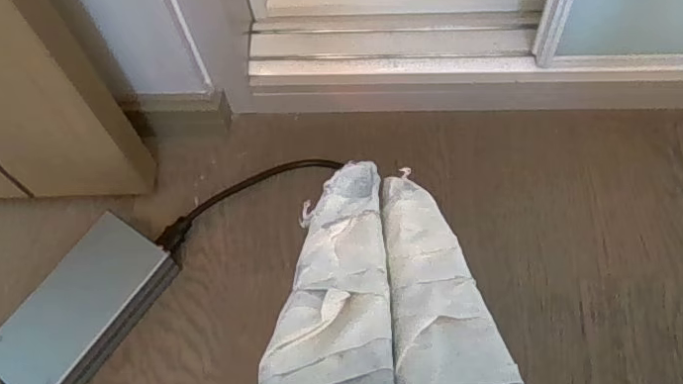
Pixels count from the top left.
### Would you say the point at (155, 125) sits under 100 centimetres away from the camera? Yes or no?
yes

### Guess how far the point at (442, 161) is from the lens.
about 81.3 centimetres

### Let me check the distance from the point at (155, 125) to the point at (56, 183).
about 14.5 centimetres

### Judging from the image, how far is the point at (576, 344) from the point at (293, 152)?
about 40.2 centimetres

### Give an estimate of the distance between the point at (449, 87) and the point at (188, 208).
about 35.6 centimetres

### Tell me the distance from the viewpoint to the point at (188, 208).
about 79.5 centimetres

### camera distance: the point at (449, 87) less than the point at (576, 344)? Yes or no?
no

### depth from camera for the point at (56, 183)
about 74.8 centimetres

